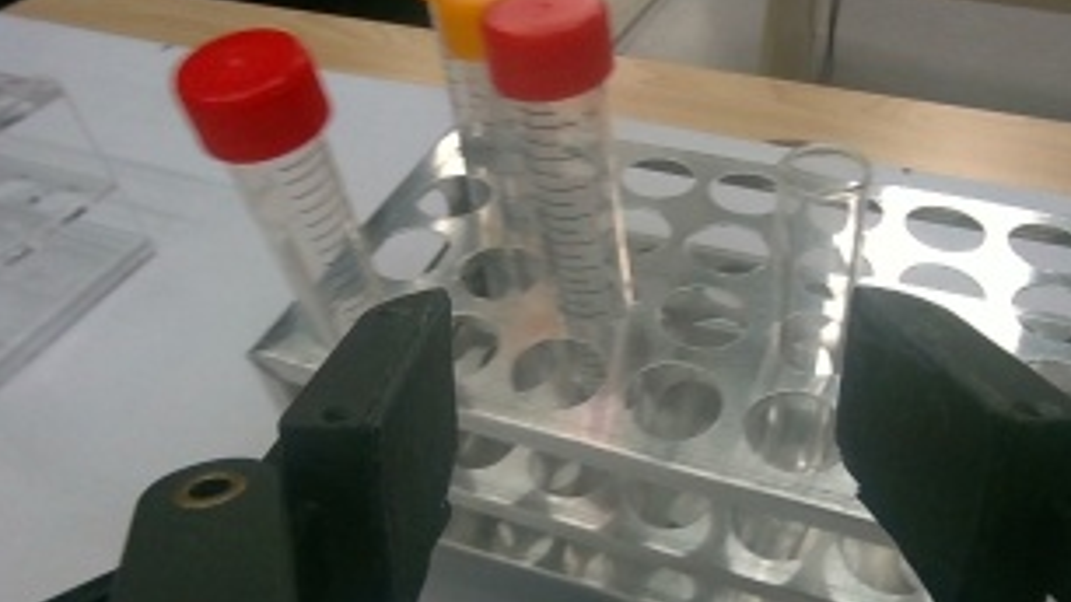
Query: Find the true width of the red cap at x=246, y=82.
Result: 2.0 cm
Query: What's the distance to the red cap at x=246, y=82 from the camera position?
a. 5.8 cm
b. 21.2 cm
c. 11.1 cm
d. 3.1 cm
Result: c.
